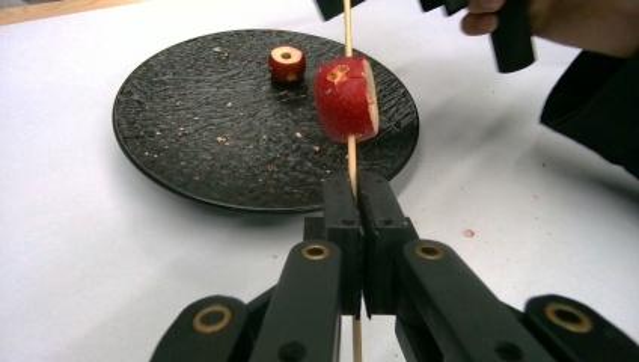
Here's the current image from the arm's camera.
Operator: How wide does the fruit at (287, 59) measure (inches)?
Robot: 1.1 inches
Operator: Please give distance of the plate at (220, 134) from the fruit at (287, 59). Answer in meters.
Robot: 0.087 meters
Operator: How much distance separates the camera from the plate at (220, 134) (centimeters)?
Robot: 21.7 centimeters
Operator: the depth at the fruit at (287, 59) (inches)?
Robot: 10.2 inches
